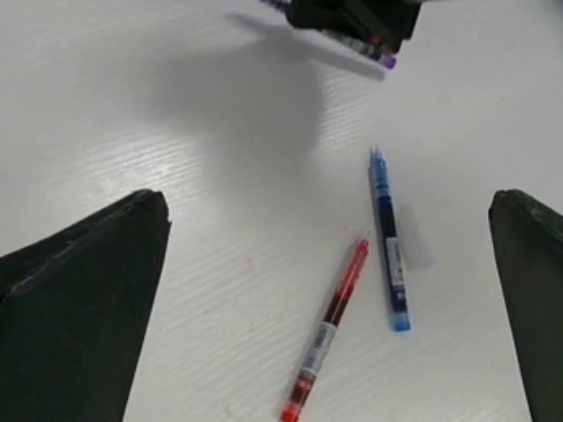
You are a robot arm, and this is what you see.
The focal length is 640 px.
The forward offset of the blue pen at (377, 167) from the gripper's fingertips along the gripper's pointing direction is 16.5 cm.
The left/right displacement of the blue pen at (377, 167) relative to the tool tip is 2.3 cm to the right.
